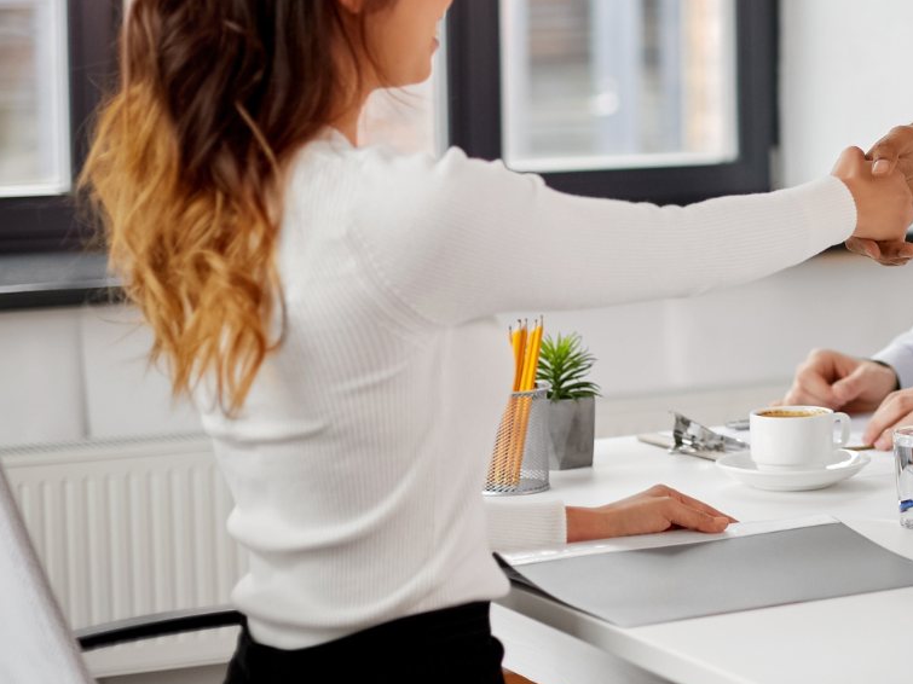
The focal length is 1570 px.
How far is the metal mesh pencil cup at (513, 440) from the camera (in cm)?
164.8
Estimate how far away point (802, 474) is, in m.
1.646
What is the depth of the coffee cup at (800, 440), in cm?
167.6
